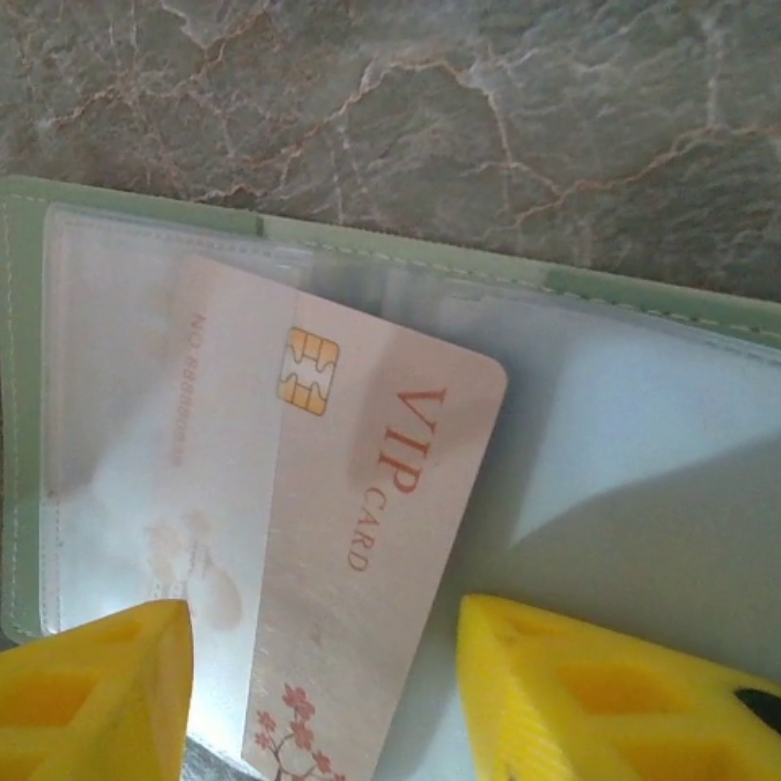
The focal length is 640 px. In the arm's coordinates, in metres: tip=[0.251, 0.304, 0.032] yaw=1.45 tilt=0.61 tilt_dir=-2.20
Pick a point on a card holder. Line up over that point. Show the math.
Card holder: pixel (20, 349)
Going straight down, the gripper lands at: (346, 602)
Offset right in the image ≈ -0.083 m
Offset up in the image ≈ 0.035 m
Image right, in the arm's axes = (cos(yaw), sin(yaw)) = (cos(1.45), sin(1.45)) = (0.121, 0.993)
Image up, in the arm's axes = (-sin(yaw), cos(yaw)) = (-0.993, 0.121)
Move = offset right * image right + offset up * image up = -0.083 * (0.121, 0.993) + 0.035 * (-0.993, 0.121) = (-0.045, -0.078) m
Goal = tip + move = (0.251, 0.304) + (-0.045, -0.078) = (0.206, 0.226) m
Distance to move = sqrt((-0.045)^2 + (-0.078)^2) = 0.090 m
Lined up already (within 0.02 m)? 0.090 >= 0.02, so no
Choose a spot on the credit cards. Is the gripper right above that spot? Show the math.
Credit cards: pixel (362, 488)
Going straight down, the gripper lands at: (346, 602)
Offset right in the image ≈ 0.003 m
Offset up in the image ≈ 0.019 m
Image right, in the arm's axes = (cos(yaw), sin(yaw)) = (cos(1.45), sin(1.45)) = (0.121, 0.993)
Image up, in the arm's axes = (-sin(yaw), cos(yaw)) = (-0.993, 0.121)
Move = offset right * image right + offset up * image up = 0.003 * (0.121, 0.993) + 0.019 * (-0.993, 0.121) = (-0.019, 0.005) m
Goal = tip + move = (0.251, 0.304) + (-0.019, 0.005) = (0.232, 0.309) m
Distance to move = sqrt((-0.019)^2 + 0.005^2) = 0.01965 m
Lined up (within 0.02 m)? 0.01965 < 0.02, so yes
